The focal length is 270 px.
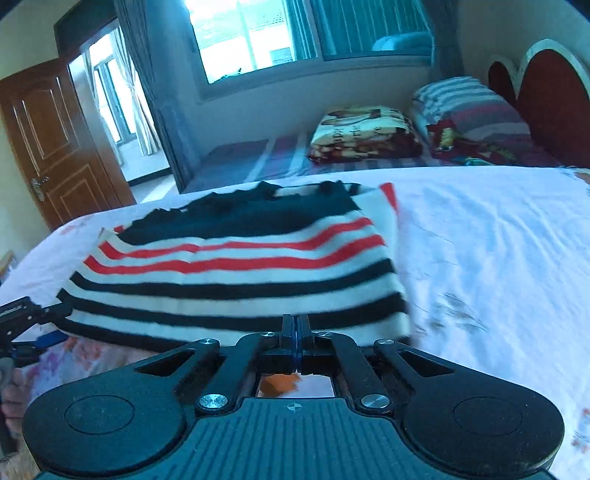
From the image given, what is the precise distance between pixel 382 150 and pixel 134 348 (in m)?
1.15

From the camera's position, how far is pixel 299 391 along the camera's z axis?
0.595 feet

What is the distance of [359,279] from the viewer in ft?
0.81

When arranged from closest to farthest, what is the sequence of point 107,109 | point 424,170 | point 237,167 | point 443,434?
point 443,434
point 424,170
point 237,167
point 107,109

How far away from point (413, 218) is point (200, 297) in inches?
10.28

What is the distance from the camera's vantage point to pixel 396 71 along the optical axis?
4.576 feet

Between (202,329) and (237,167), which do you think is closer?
(202,329)

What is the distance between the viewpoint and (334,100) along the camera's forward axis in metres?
1.55

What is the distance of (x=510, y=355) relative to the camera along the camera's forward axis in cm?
15.8

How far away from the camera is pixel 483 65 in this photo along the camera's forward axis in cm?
118.4

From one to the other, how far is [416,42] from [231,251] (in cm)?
205.7

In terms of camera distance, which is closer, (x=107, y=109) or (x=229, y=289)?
(x=229, y=289)

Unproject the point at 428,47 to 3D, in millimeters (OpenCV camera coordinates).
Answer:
(915, -1452, 1339)

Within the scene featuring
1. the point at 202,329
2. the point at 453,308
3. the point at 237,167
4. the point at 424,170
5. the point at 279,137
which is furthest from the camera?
the point at 279,137

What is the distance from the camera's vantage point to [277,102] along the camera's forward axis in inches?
62.99

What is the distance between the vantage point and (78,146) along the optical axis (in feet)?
5.31

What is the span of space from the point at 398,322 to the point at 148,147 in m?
3.98

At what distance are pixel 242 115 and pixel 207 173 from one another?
1.828 ft

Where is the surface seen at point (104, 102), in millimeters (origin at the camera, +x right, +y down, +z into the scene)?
(-2789, -2215, 2786)

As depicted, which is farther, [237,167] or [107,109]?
[107,109]

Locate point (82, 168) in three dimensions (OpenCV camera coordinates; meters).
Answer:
(-1.782, -0.723, 1.686)

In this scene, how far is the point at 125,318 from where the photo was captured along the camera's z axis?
0.27 metres

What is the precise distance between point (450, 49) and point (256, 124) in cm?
143.2
